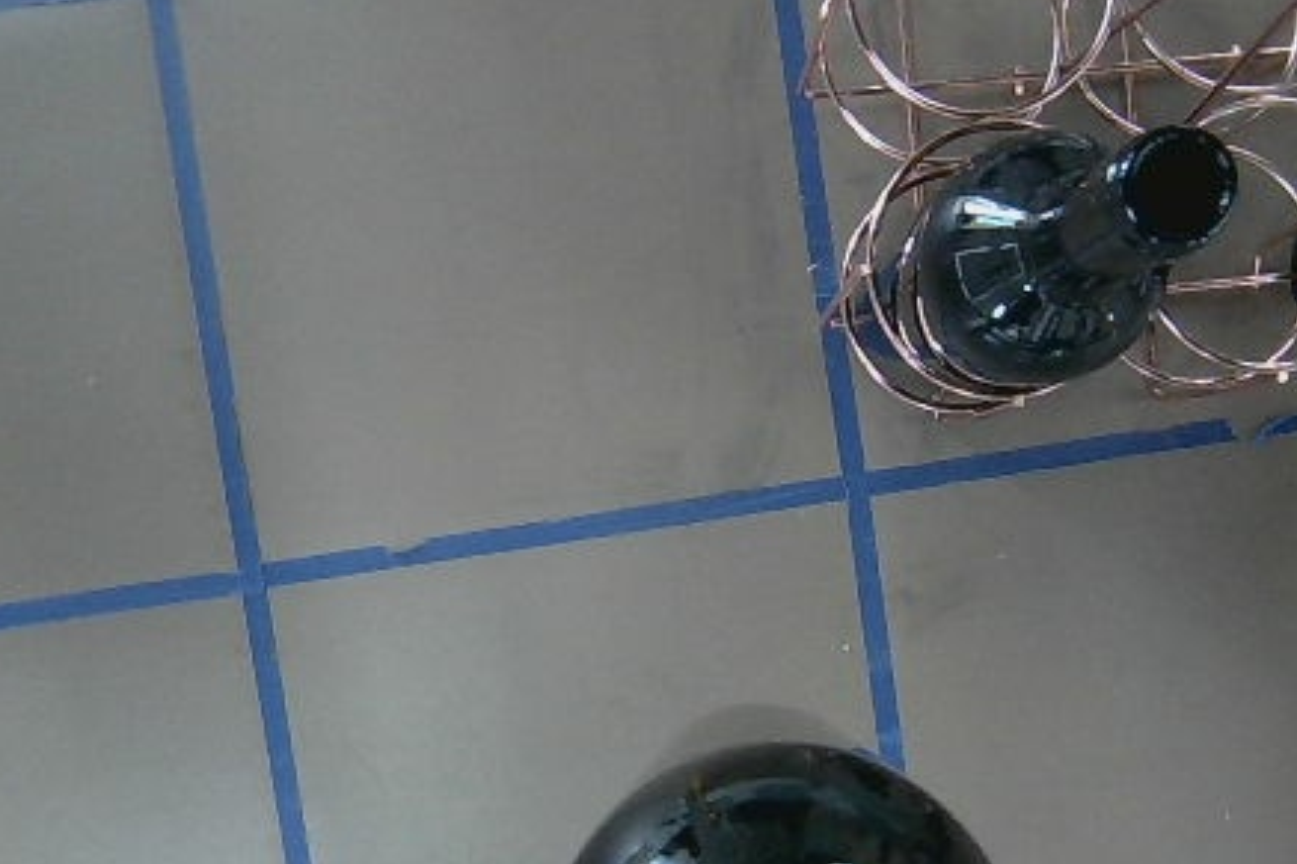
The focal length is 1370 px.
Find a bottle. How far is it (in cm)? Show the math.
Position in the image: (1046, 247)
Opposite edges: (971, 167), (1152, 305)
Apparent size = sqrt((1152 - 971)^2 + (305 - 167)^2) = 228 px
Physical size ≈ 6.3 cm
Distance from the camera = focal length * physical size / apparent size = 1370 * 6.3 / 228 = 37.9 cm
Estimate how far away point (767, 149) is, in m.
0.543
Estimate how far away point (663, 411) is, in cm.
54.9
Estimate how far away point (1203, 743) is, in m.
0.564
